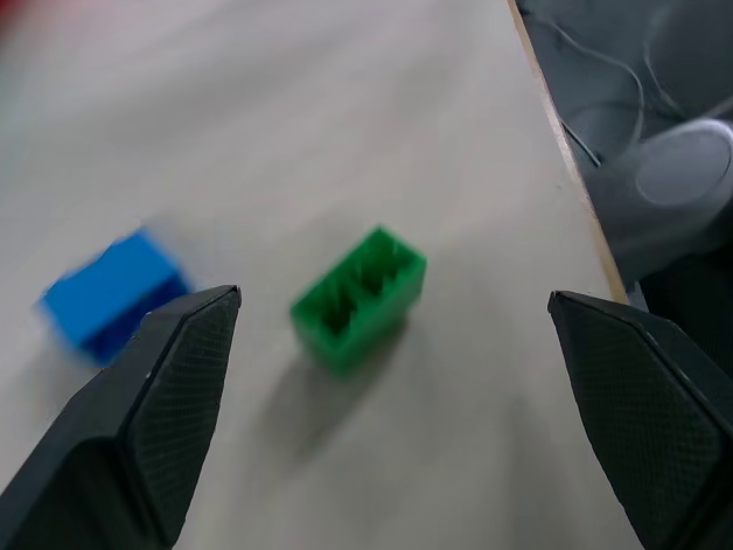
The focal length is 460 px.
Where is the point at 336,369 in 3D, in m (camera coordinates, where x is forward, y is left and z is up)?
(0.120, 0.008, -0.025)

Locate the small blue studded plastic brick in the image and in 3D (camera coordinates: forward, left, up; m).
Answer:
[109,292], at (0.116, 0.066, -0.004)

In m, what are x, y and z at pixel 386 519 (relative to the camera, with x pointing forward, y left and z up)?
(0.100, -0.004, -0.054)

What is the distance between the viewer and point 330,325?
12.1 cm

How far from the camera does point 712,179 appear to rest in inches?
12.13

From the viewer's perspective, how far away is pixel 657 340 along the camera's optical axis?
70mm

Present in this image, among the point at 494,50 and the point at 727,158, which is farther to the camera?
the point at 727,158

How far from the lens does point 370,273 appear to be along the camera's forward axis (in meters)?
0.125

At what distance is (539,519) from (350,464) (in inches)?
1.67

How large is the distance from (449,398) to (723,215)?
29.7 centimetres

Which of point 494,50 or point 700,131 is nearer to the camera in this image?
point 494,50

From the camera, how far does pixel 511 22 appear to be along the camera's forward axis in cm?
20.3

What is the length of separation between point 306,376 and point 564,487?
0.214ft

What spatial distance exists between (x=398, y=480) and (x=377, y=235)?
0.198 feet

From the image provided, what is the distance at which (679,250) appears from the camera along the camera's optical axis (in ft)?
1.082

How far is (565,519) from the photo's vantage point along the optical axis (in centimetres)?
9.3

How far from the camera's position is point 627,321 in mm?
75

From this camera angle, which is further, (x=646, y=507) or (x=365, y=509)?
(x=365, y=509)
